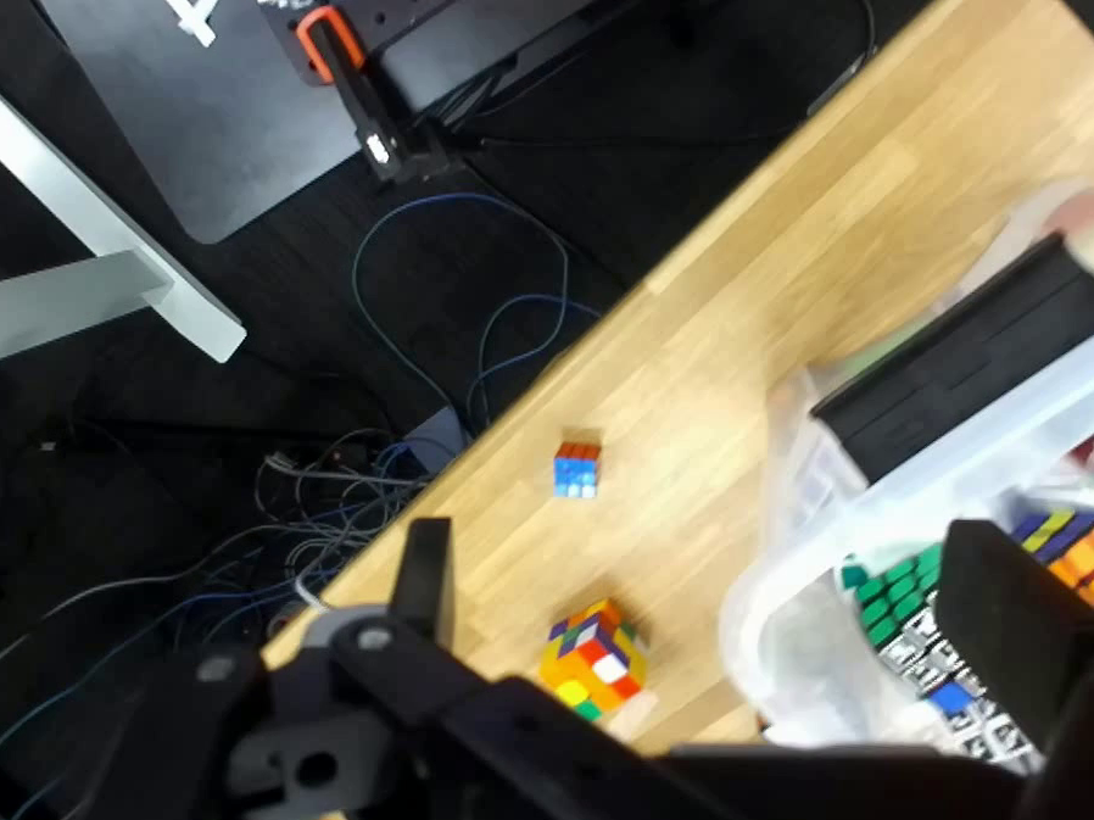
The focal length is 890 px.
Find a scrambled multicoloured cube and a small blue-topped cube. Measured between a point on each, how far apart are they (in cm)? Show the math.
Scrambled multicoloured cube: at (596, 662), depth ≈ 63.9 cm
Small blue-topped cube: at (579, 455), depth ≈ 63.0 cm
Difference in the image plane ≈ 14.9 cm
Depth difference = 63.9 - 63.0 = 0.9 cm
Total distance = √(difference in the image plane² + depth difference²) = √(14.9² + 0.9²) = 14.9 cm
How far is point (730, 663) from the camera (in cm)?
37.5
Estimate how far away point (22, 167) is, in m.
1.47
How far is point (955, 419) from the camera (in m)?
0.36
